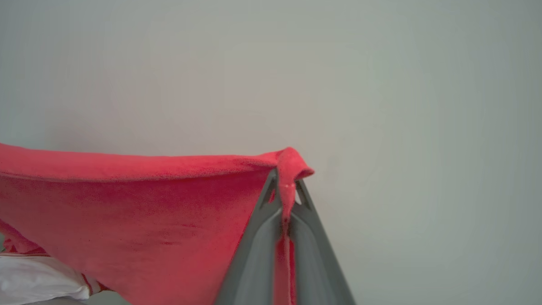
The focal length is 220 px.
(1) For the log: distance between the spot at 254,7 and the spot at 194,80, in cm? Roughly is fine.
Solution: 13 cm.
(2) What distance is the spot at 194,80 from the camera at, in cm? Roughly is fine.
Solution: 34 cm.
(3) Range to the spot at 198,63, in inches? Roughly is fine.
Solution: 13 in.
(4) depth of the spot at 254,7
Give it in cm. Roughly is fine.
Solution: 29 cm.
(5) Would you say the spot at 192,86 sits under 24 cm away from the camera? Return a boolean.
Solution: False
